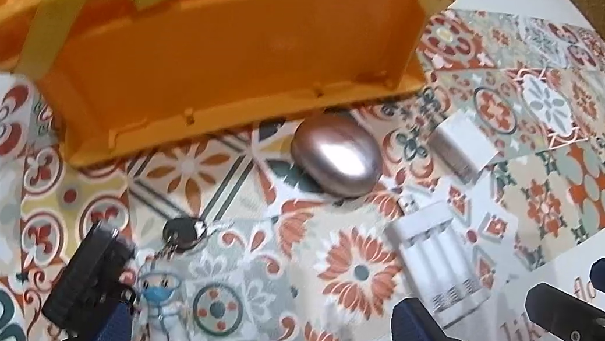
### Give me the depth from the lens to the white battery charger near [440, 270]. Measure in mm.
209 millimetres

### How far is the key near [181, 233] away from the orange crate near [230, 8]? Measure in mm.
134 millimetres

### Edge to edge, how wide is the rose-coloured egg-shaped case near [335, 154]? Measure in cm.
6.2 centimetres

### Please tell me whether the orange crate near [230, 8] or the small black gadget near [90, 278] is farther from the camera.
The small black gadget

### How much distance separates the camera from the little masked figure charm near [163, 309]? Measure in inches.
7.4 inches

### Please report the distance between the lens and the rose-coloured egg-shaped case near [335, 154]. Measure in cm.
21.8 centimetres

